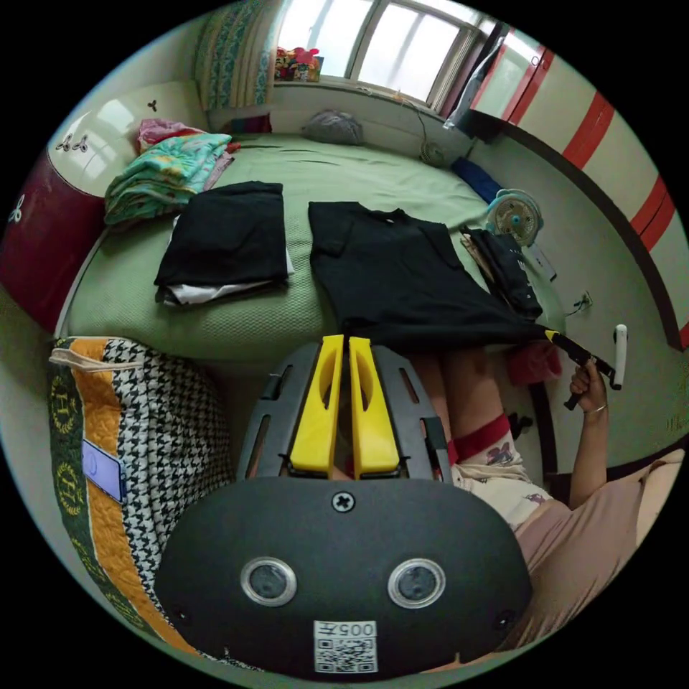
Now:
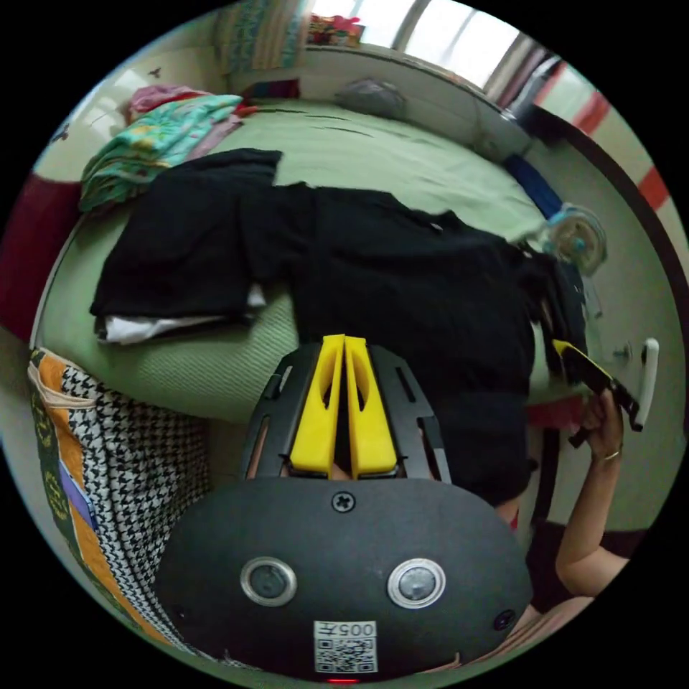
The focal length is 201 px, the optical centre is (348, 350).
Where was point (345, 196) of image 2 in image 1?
[330, 211]
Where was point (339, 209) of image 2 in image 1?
[328, 219]
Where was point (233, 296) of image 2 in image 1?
[277, 268]
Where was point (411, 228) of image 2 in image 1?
[375, 227]
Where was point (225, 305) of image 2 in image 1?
[272, 273]
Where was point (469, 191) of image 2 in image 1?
[415, 196]
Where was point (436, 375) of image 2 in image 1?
[406, 305]
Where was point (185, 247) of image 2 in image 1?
[236, 242]
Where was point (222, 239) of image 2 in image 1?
[261, 238]
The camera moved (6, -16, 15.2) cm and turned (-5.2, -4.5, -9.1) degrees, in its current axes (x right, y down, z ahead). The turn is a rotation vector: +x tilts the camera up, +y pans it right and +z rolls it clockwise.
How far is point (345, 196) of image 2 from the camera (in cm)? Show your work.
In image 1: (330, 211)
Lens distortion: too large to triangulate
Depth ≈ 32.6 cm
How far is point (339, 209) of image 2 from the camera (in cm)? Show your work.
In image 1: (328, 219)
Lens distortion: too large to triangulate
Depth ≈ 31.5 cm
